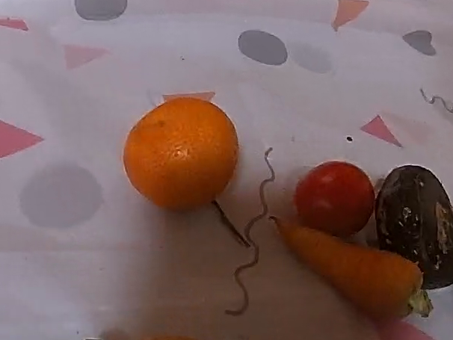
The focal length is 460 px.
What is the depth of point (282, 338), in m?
0.136
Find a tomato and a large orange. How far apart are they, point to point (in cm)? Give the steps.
Tomato: at (333, 196), depth ≈ 15.4 cm
Large orange: at (184, 149), depth ≈ 14.7 cm
Gap across the image ≈ 5.5 cm
Depth gap = 15.4 - 14.7 = 0.7 cm
Straight-line distance = √(gap across the image² + depth gap²) = √(5.5² + 0.7²) = 5.5 cm
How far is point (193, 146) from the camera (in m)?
0.147
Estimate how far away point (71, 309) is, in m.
0.135
